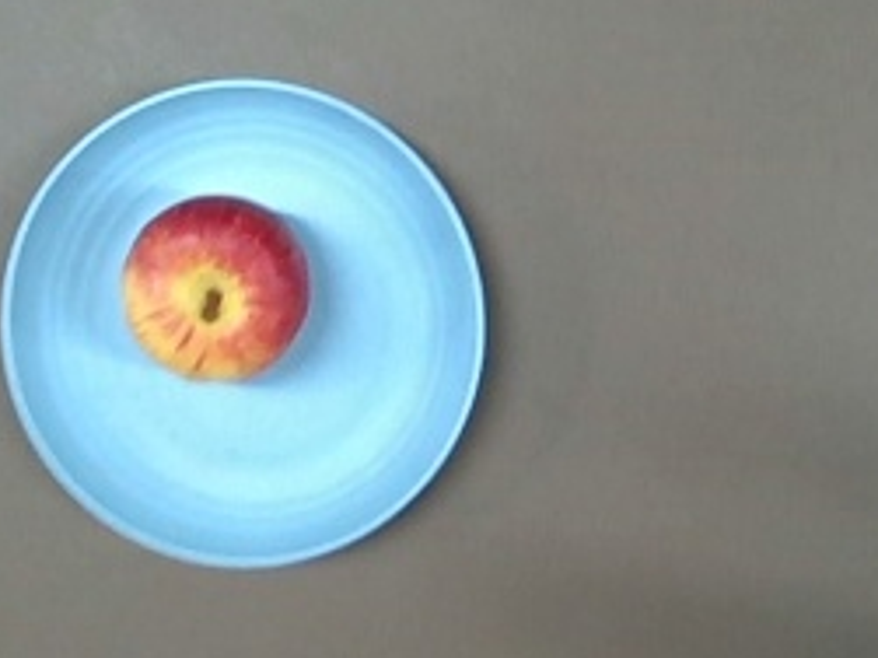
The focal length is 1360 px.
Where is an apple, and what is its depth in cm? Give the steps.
Pixel: (215, 271)
Edge pixels: (124, 288), (309, 288)
Span in pixels = 309 - 124 = 185 px
True span: about 7.0 cm
Depth = focal length * true span / span in pixels = 1360 * 7.0 / 185 = 51.5 cm
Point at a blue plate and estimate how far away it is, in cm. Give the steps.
Pixel: (274, 467)
Edge pixels: (1, 323), (484, 323)
Span in pixels = 484 - 1 = 483 px
True span: about 20.0 cm
Depth = focal length * true span / span in pixels = 1360 * 20.0 / 483 = 56.3 cm
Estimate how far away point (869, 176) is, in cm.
56.3
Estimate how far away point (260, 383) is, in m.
0.574
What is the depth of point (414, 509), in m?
0.583
